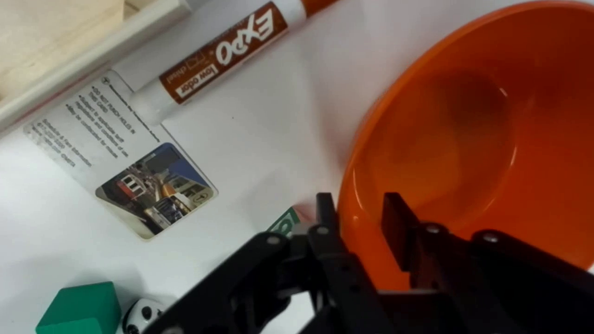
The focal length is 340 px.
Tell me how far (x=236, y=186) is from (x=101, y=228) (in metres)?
0.08

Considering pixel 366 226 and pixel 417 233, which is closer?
pixel 417 233

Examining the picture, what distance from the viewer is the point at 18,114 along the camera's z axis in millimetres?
125

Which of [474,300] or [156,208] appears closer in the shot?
[474,300]

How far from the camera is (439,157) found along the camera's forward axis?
0.646ft

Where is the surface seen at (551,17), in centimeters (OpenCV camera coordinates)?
(10.0, -6.1, 13.6)

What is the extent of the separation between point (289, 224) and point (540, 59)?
0.15m

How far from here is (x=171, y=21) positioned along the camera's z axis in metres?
0.13

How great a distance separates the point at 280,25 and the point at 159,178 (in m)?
0.10

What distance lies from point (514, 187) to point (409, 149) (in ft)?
0.22

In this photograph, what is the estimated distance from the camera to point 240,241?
21.5cm

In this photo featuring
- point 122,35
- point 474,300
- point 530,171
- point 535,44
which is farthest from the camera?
point 530,171

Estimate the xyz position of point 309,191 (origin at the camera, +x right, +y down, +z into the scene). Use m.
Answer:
(0.006, 0.014, 0.211)

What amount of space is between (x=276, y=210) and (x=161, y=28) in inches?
4.71

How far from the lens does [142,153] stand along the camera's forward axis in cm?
18.3

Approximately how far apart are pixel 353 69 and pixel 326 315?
0.14 m

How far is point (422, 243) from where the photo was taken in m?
0.12

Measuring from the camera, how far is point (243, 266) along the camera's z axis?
10.5 cm

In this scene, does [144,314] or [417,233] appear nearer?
[417,233]

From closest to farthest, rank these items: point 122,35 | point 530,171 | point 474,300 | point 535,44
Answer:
point 474,300
point 122,35
point 535,44
point 530,171

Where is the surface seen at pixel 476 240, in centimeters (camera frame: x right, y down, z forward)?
(6.3, 2.5, 12.1)

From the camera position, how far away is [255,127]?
190mm

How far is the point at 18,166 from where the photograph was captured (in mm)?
173
